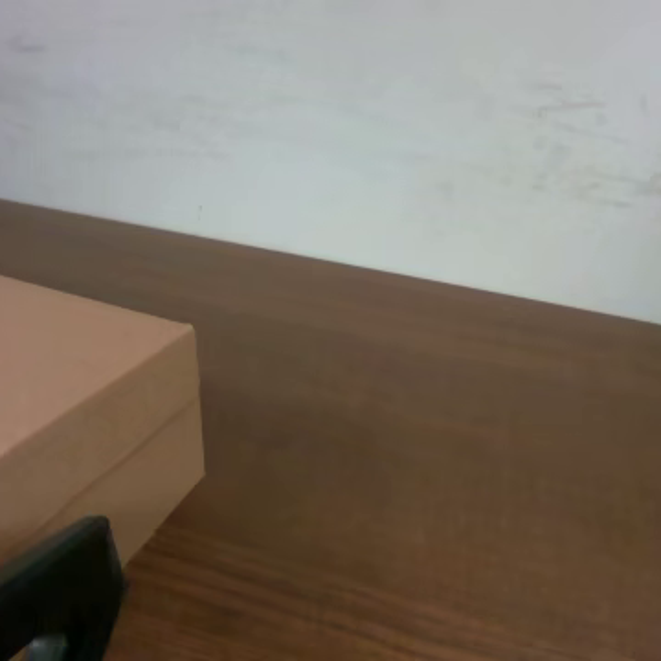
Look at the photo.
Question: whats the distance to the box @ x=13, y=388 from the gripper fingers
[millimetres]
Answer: 207 mm

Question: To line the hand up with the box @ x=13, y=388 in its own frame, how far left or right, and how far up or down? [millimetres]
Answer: 156 mm to the left, 46 mm down

